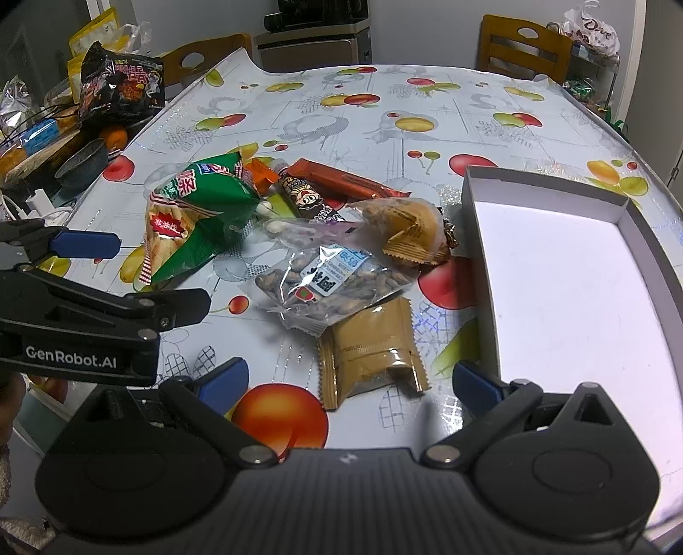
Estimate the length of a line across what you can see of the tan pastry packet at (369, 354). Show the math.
Physical span ≈ 5.8 cm
Edges: (320, 366), (415, 343)
Apparent span = √((415 - 320)² + (366 - 343)²) = 98 px
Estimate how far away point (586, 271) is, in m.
0.215
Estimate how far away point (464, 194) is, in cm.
26.2
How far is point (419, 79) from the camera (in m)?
0.539
